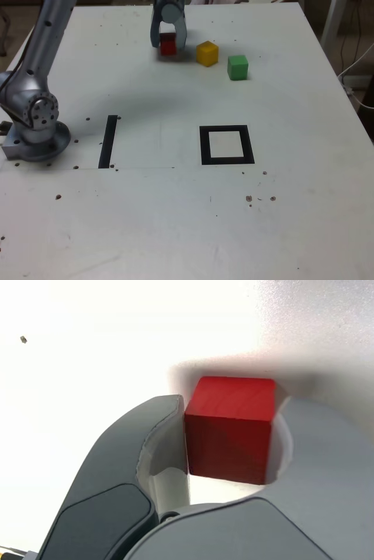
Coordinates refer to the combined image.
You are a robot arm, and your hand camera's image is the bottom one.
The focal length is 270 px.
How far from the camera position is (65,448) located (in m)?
0.226

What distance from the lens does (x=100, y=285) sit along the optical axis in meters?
0.138

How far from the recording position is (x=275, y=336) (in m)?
0.130

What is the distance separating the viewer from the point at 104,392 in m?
0.179

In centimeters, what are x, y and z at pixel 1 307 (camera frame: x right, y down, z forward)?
(-11.3, -6.9, 16.1)

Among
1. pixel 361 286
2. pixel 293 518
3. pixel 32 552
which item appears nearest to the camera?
pixel 293 518

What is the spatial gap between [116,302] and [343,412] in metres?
0.133

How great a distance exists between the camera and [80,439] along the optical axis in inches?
8.44

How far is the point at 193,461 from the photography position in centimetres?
12.8

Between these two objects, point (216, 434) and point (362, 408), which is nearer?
point (216, 434)

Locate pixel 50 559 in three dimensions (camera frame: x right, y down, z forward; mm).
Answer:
(-31, 32, 60)

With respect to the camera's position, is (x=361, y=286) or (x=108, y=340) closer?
(x=361, y=286)

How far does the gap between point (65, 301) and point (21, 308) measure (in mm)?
33

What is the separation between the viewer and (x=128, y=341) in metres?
0.152

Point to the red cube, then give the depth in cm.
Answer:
(230, 426), 11.4 cm

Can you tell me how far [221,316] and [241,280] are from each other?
1.8 cm

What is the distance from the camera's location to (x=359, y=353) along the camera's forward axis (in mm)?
125

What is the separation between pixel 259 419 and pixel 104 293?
4.03 inches
